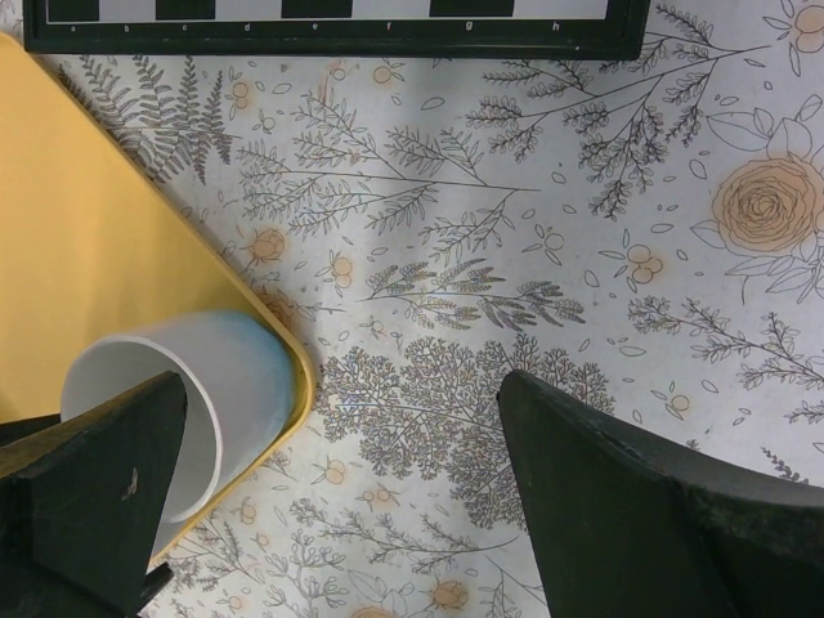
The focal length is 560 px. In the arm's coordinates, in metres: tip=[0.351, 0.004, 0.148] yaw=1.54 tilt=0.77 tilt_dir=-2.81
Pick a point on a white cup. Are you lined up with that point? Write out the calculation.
White cup: pixel (213, 346)
Spot straight below the gripper: (437, 306)
Error right in the image ≈ -0.091 m
Error up in the image ≈ -0.014 m
Image right, in the arm's axes = (cos(yaw), sin(yaw)) = (cos(1.54), sin(1.54)) = (0.031, 1.000)
Image up, in the arm's axes = (-sin(yaw), cos(yaw)) = (-1.000, 0.031)
Move = error right × image right + error up × image up = -0.091 × (0.031, 1.000) + (-0.014) × (-1.000, 0.031) = (0.011, -0.091) m
Target = tip + move = (0.351, 0.004) + (0.011, -0.091) = (0.362, -0.087) m
Length of the move = √(0.011² + (-0.091)²) = 0.092 m
Lined up (within 0.02 m)? 0.092 ≥ 0.02, so no
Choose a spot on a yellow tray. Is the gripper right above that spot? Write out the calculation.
Yellow tray: pixel (34, 251)
Spot straight below the gripper: (437, 306)
Error right in the image ≈ -0.262 m
Error up in the image ≈ 0.025 m
Image right, in the arm's axes = (cos(yaw), sin(yaw)) = (cos(1.54), sin(1.54)) = (0.031, 1.000)
Image up, in the arm's axes = (-sin(yaw), cos(yaw)) = (-1.000, 0.031)
Move = error right × image right + error up × image up = -0.262 × (0.031, 1.000) + 0.025 × (-1.000, 0.031) = (-0.033, -0.261) m
Target = tip + move = (0.351, 0.004) + (-0.033, -0.261) = (0.318, -0.257) m
Length of the move = √((-0.033)² + (-0.261)²) = 0.263 m
Lined up (within 0.02 m)? 0.263 ≥ 0.02, so no
